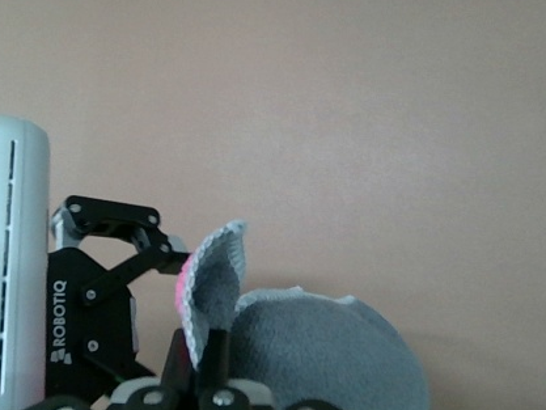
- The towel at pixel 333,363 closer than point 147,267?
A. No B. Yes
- B
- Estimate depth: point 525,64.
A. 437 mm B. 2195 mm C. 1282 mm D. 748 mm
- A
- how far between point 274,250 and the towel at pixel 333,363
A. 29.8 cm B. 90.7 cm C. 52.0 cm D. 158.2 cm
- A
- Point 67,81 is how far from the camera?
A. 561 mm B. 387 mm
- A
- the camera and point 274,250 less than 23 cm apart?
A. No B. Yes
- A
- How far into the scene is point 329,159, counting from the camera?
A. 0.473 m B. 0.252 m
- A
